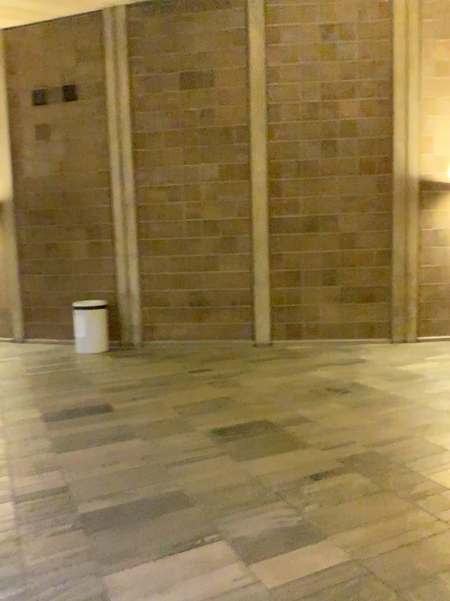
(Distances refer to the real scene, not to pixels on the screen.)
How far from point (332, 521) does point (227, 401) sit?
6.95ft

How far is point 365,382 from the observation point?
4945 mm

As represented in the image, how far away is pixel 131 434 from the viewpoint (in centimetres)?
385

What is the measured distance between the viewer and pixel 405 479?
300 cm

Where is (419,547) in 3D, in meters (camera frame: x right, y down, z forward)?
(0.92, 1.19, 2.35)

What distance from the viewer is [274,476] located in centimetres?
308

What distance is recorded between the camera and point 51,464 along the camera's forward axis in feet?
10.9

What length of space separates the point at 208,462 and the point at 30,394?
2373 millimetres

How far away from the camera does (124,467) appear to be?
327cm

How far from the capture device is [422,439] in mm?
3572

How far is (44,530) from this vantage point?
255 cm

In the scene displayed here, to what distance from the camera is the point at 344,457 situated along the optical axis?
3322mm

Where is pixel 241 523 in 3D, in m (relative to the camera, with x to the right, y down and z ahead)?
(0.09, 1.17, 2.56)

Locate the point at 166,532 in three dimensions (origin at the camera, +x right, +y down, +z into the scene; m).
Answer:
(-0.29, 1.19, 2.49)

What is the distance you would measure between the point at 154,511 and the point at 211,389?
7.56 ft
